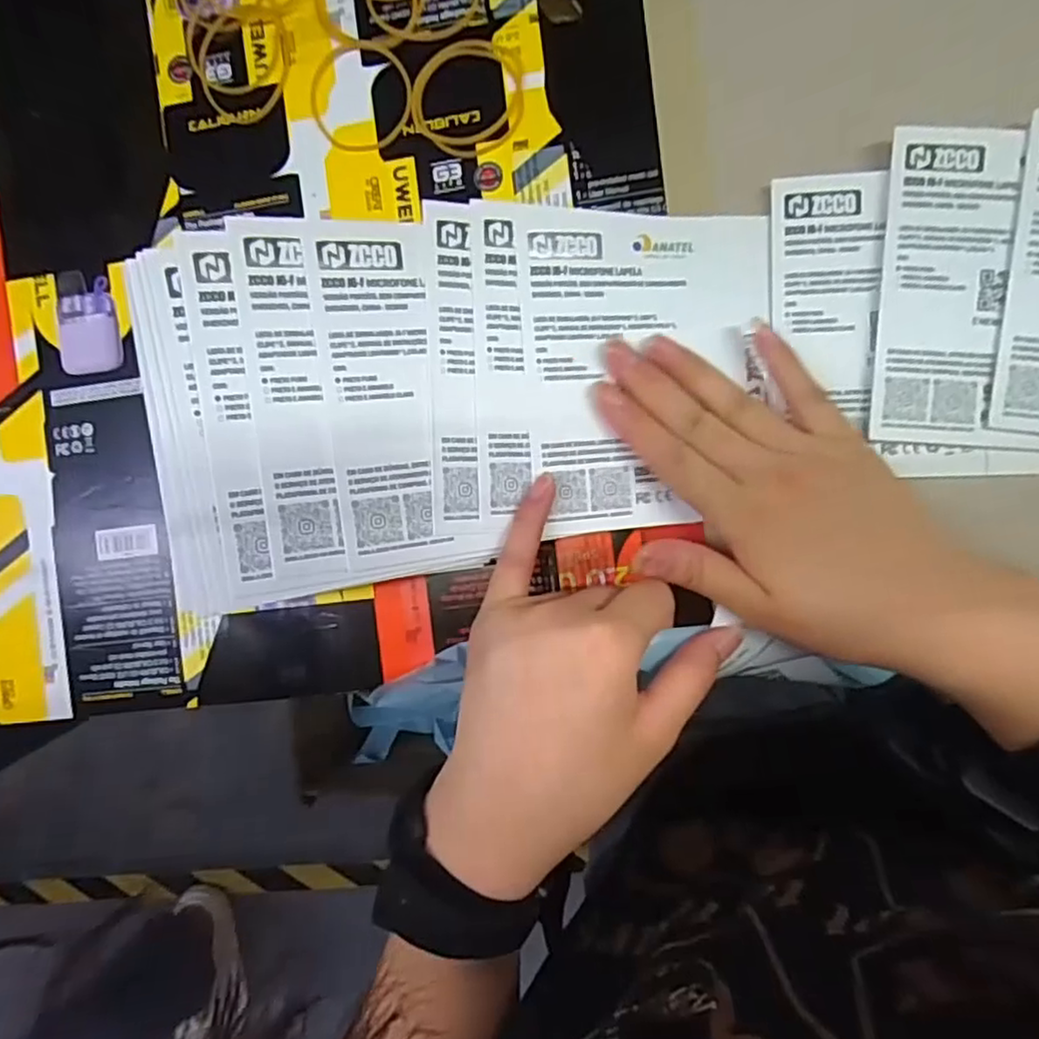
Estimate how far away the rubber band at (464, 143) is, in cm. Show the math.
Edge pixels: (466, 40), (466, 158)
True span: about 5.0 cm
Span in pixels = 158 - 40 = 118 px
Focal length: about 670 px
Depth = focal length * true span / span in pixels = 670 * 5.0 / 118 = 28.4 cm
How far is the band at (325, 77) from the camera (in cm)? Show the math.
Edge pixels: (359, 39), (359, 153)
True span: about 4.9 cm
Span in pixels = 153 - 39 = 114 px
Depth = focal length * true span / span in pixels = 670 * 4.9 / 114 = 28.8 cm
